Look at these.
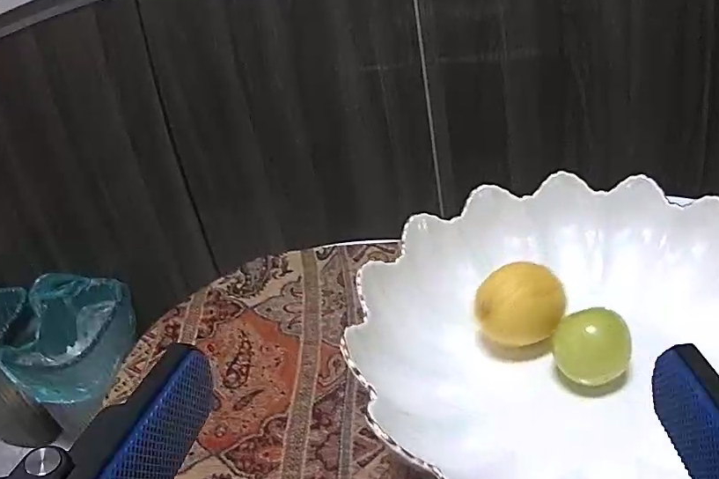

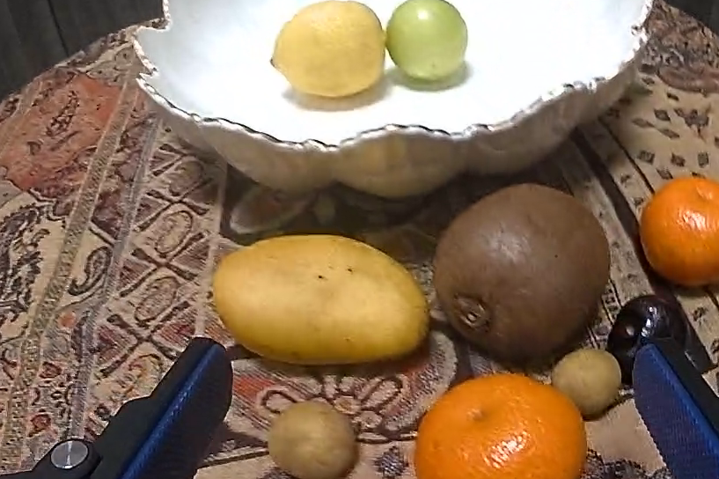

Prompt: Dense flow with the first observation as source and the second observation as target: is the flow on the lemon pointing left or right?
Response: Left

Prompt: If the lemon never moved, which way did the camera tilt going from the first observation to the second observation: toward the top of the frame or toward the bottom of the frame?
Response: Toward the bottom of the frame

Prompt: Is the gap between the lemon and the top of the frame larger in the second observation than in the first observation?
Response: No

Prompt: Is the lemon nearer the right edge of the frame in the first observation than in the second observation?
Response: Yes

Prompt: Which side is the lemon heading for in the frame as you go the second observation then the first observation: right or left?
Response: Right

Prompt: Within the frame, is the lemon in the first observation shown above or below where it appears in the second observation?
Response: Below

